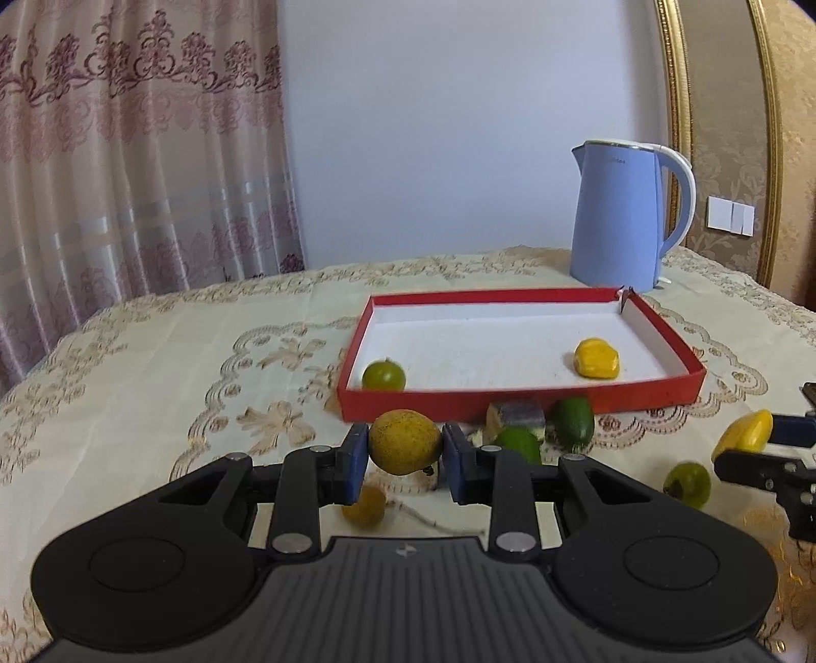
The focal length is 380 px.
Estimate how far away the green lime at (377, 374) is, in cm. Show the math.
True size: about 3.4 cm
Endpoints: (363, 374), (405, 376)
Apparent size = sqrt((405 - 363)^2 + (376 - 374)^2) = 42 px
Depth = focal length * true size / apparent size = 380 * 3.4 / 42 = 30.8 cm
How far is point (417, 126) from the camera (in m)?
1.08
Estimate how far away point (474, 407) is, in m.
0.27
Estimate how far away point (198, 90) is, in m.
0.80
